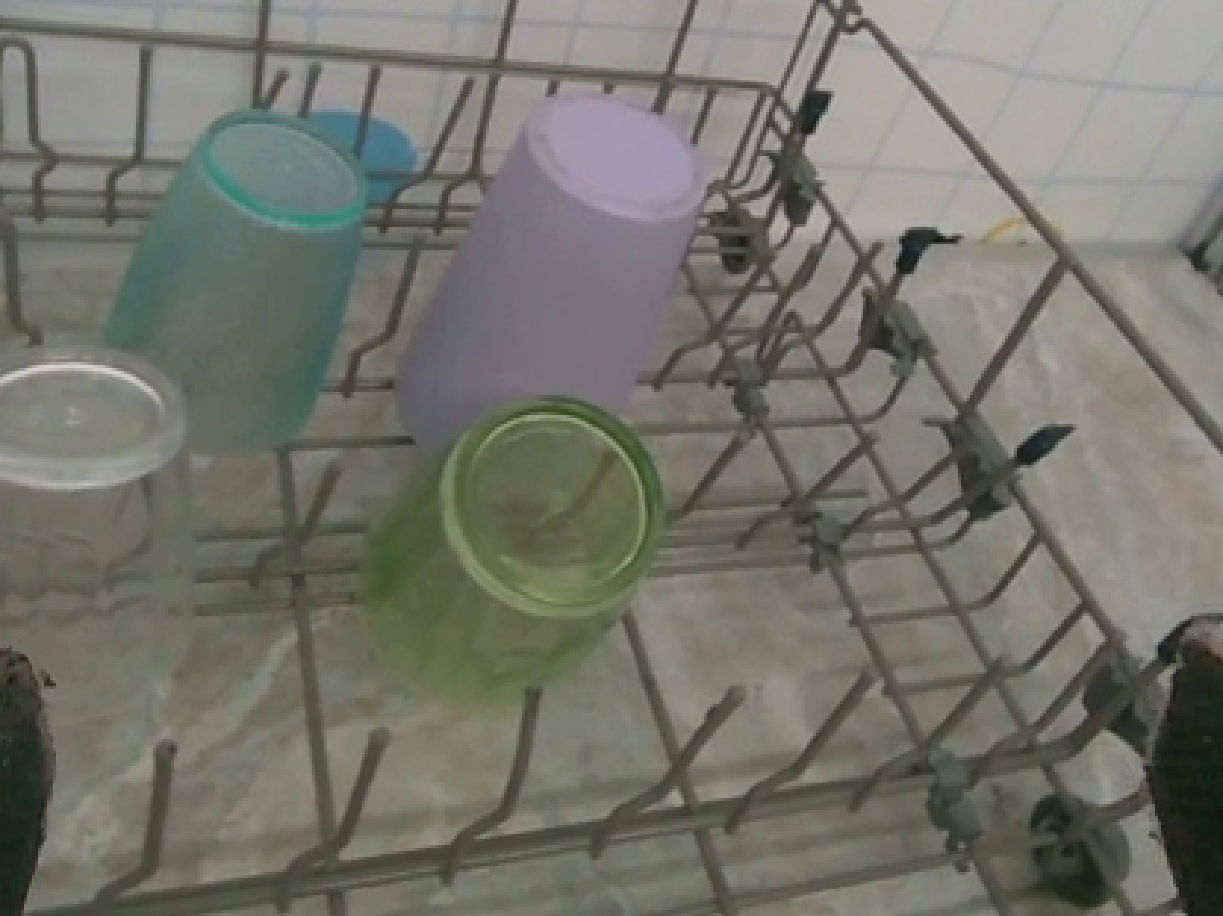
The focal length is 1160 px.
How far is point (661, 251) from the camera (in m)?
0.361
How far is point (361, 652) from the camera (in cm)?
40.1
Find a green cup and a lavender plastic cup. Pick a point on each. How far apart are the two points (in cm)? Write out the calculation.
Green cup: at (517, 546), depth ≈ 31.4 cm
Lavender plastic cup: at (549, 301), depth ≈ 36.3 cm
Offset across the image ≈ 6.7 cm
Depth offset = 36.3 - 31.4 = 4.9 cm
Distance = sqrt(offset across the image^2 + depth offset^2) = sqrt(6.7^2 + 4.9^2) = 8.3 cm
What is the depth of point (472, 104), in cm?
57.6
